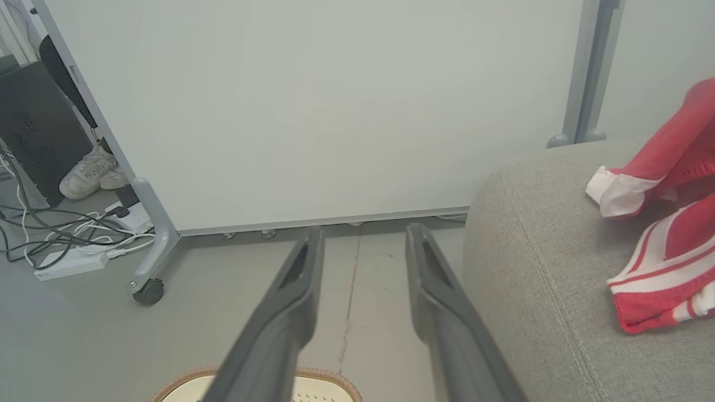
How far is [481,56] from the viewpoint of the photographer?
66.6 cm

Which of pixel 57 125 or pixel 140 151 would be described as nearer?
pixel 140 151

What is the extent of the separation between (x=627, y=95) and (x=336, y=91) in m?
0.570

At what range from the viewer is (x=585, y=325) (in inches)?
10.61

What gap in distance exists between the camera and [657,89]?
67.9cm

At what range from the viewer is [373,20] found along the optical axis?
64.3 centimetres

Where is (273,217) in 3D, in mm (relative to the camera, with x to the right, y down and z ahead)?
(-211, 41, 904)

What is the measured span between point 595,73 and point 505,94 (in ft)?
0.548

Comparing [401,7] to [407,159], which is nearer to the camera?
[401,7]

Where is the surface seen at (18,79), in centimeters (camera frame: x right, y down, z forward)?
(-127.7, -46.0, 132.7)

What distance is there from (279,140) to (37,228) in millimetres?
1042

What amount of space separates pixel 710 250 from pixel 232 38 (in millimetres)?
722

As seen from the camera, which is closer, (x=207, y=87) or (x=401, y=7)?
(x=401, y=7)

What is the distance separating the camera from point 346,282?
817 mm

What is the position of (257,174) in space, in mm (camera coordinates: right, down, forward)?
(-230, -61, 835)

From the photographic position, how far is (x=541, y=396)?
0.907 ft

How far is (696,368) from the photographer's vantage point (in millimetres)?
213

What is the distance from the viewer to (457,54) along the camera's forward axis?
2.186 feet

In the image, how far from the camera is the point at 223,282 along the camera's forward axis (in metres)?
0.874

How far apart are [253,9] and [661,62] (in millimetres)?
756

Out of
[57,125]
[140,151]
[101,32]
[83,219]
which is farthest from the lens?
[57,125]

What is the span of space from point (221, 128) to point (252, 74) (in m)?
0.144

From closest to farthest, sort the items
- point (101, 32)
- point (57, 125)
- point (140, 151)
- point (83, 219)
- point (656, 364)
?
point (656, 364)
point (101, 32)
point (140, 151)
point (83, 219)
point (57, 125)
